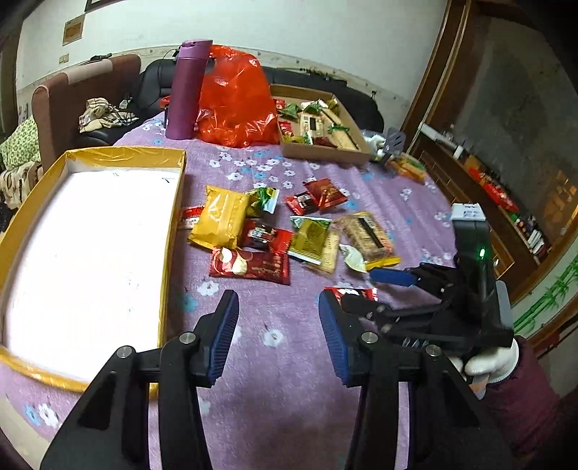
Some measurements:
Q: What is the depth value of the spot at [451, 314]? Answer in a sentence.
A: The distance between the lens and the spot at [451, 314] is 12.5 centimeters.
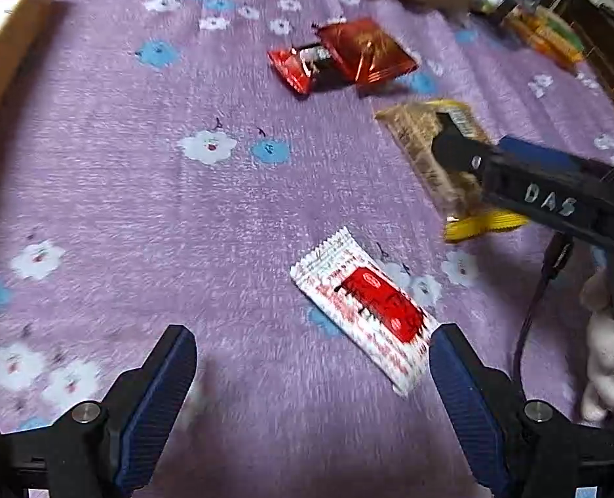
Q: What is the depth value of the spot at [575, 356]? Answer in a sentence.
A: The distance between the lens and the spot at [575, 356] is 20.3 centimeters.
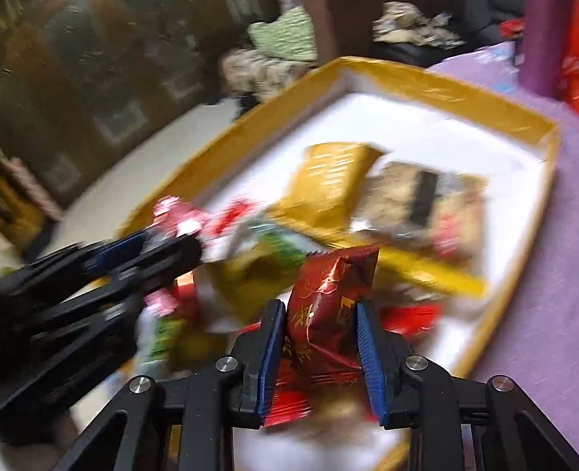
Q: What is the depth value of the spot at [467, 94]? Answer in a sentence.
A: The distance between the lens and the spot at [467, 94] is 20.1 centimeters.
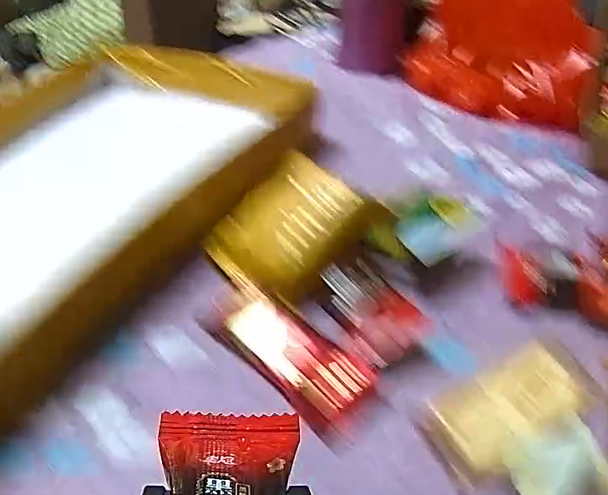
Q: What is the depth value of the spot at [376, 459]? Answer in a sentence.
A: The distance between the lens and the spot at [376, 459] is 18.2 centimeters.
